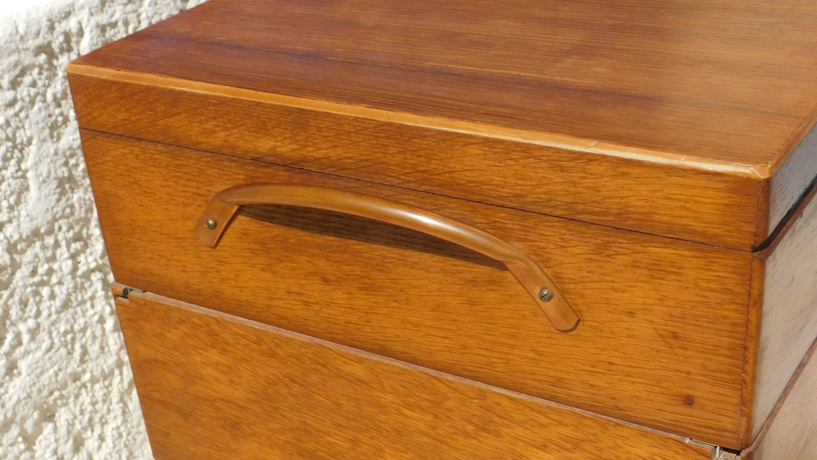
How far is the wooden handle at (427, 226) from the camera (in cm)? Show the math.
Edges: (197, 223), (578, 316)
Real span: about 12.8 cm
Span in the image = sqrt((578 - 197)^2 + (316 - 223)^2) = 392 px
Focal length: about 1160 px
Depth = focal length * real span / span in the image = 1160 * 12.8 / 392 = 37.9 cm
